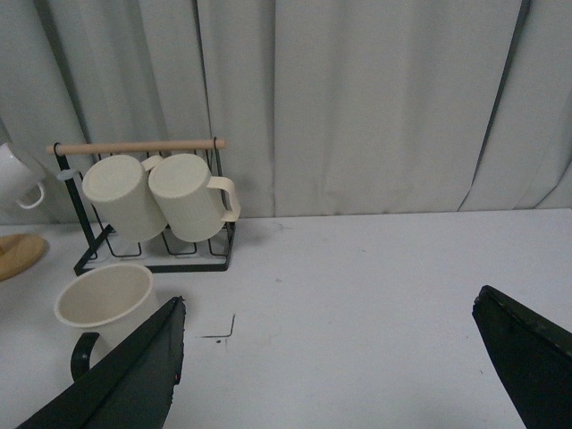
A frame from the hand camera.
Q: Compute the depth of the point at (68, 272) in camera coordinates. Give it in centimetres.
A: 53
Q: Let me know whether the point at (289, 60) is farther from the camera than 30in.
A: No
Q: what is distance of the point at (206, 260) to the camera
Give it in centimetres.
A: 55
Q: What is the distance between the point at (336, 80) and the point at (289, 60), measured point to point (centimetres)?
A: 7
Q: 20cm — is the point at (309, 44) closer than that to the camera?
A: No
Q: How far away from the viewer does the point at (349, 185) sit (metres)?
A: 0.62
